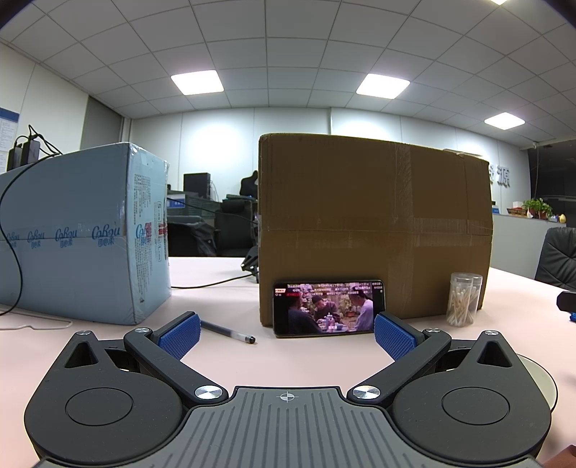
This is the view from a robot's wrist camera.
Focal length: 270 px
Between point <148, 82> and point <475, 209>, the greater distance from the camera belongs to point <148, 82>.
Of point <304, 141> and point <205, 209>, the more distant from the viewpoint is point <205, 209>.
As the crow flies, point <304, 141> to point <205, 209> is 95.2 inches.
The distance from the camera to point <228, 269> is 31.0 inches.
